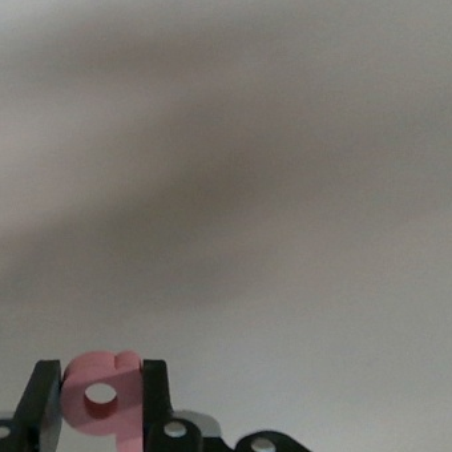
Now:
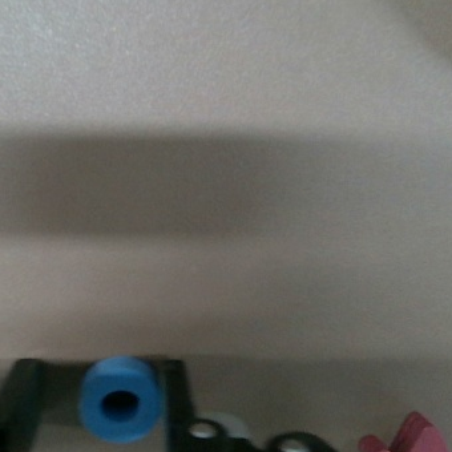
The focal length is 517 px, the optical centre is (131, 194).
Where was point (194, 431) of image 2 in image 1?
on the gripper
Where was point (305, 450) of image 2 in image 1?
on the gripper
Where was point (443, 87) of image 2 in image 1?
out of view
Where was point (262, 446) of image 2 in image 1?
on the gripper
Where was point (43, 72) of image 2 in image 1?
out of view
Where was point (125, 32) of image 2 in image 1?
out of view
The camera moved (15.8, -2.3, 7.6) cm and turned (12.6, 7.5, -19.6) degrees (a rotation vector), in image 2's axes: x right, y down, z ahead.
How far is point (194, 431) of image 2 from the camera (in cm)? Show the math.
Same point in image 1: it moves with the camera, so can't triangulate
Depth ≈ 11.7 cm
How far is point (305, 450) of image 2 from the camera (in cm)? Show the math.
Same point in image 1: it moves with the camera, so can't triangulate
Depth ≈ 10.5 cm
